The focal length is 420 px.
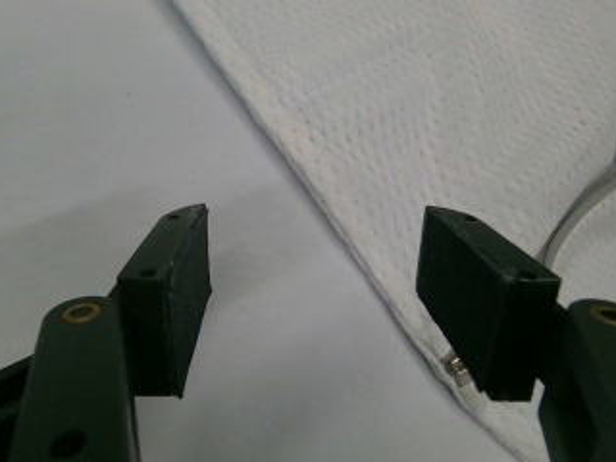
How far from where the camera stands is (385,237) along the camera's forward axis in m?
0.160

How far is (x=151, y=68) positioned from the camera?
14.5cm

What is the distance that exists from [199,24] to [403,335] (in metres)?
0.138

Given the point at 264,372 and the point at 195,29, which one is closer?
the point at 264,372

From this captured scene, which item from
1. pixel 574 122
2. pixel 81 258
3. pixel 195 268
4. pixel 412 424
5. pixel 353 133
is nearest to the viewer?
pixel 195 268

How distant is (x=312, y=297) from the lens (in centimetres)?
14.3

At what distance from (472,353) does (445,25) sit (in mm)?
181

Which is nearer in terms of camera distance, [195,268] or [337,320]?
[195,268]

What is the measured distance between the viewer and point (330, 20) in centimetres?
18.2

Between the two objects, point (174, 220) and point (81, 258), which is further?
point (81, 258)

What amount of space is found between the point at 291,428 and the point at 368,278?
2.27 inches

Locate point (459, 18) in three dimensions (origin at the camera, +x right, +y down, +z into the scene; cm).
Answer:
(7.6, -10.7, 21.6)

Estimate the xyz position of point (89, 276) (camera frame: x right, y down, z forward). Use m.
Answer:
(-0.064, 0.013, 0.117)

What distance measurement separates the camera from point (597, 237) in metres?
0.210

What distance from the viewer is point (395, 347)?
15.0 cm

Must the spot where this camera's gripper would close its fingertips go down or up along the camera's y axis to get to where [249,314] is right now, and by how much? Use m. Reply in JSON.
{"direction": "down", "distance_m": 0.025}

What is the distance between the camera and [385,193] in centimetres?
16.5

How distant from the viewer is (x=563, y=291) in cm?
19.1

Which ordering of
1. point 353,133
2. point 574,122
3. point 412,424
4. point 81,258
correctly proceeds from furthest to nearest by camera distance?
point 574,122, point 353,133, point 412,424, point 81,258

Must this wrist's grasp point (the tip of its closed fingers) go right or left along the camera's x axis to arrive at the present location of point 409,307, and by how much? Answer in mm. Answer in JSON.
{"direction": "right", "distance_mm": 36}

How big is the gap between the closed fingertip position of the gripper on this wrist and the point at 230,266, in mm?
36

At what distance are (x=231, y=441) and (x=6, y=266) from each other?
0.264 feet

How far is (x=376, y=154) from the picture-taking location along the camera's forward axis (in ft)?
0.554

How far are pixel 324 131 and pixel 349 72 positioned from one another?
0.033 m

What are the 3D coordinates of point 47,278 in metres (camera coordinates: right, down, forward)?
(-0.074, 0.013, 0.112)

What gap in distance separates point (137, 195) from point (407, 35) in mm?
144

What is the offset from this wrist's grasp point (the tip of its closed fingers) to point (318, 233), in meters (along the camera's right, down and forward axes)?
(0.003, -0.001, 0.040)
